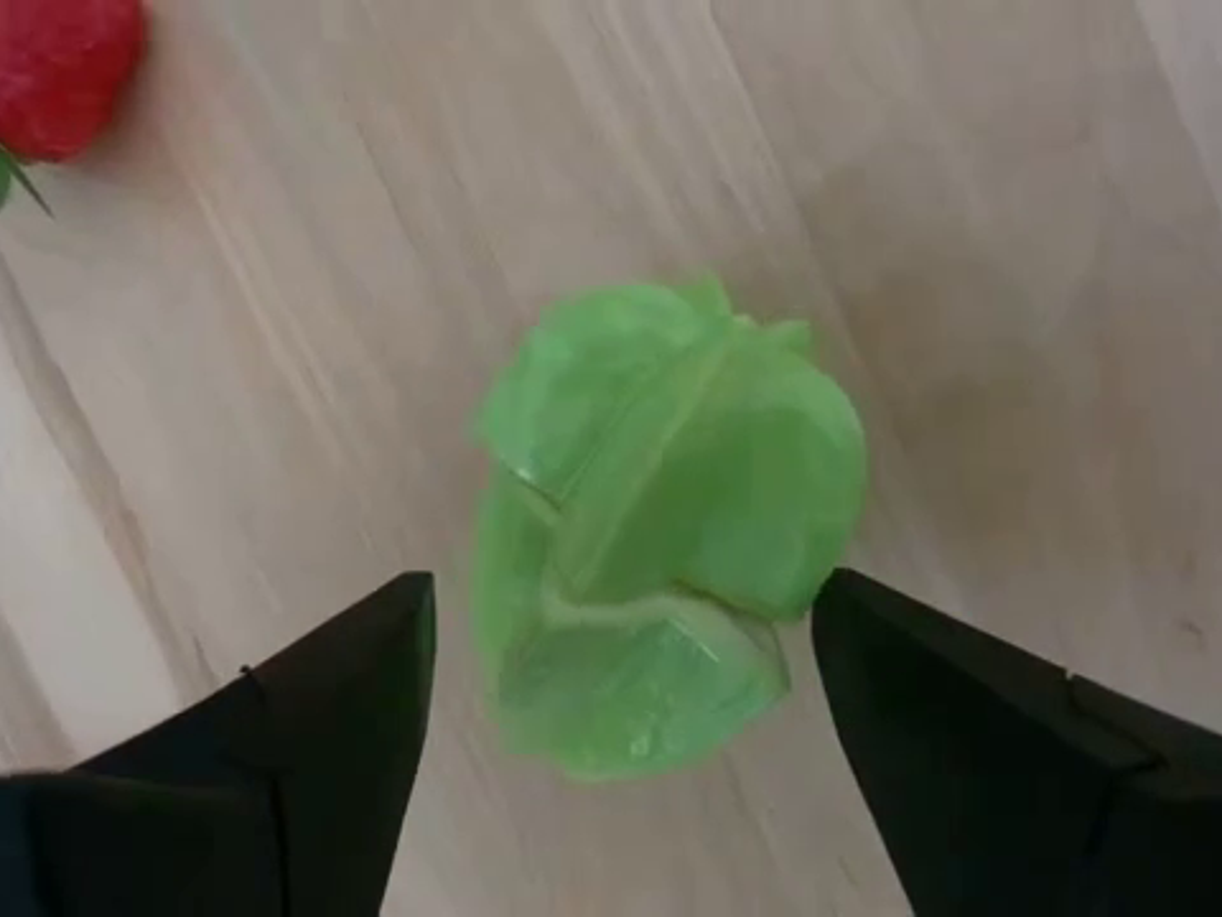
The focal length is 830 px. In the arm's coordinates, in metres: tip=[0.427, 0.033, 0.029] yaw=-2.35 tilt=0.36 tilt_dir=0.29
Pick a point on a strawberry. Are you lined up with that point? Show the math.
Strawberry: pixel (34, 59)
Spot straight below the gripper: (622, 603)
Error right in the picture ~ -0.099 m
Error up in the picture ~ 0.077 m
Picture right, in the arm's axes = (cos(yaw), sin(yaw)) = (cos(-2.35), sin(-2.35)) = (-0.703, -0.711)
Picture up, in the arm's axes = (-sin(yaw), cos(yaw)) = (0.711, -0.703)
Move = error right * picture right + error up * picture up = -0.099 * (-0.703, -0.711) + 0.077 * (0.711, -0.703) = (0.124, 0.016) m
Target = tip + move = (0.427, 0.033) + (0.124, 0.016) = (0.551, 0.049) m
Length of the move = sqrt(0.124**2 + 0.016**2) = 0.125 m
Lined up (within 0.02 m)? 0.125 >= 0.02, so no
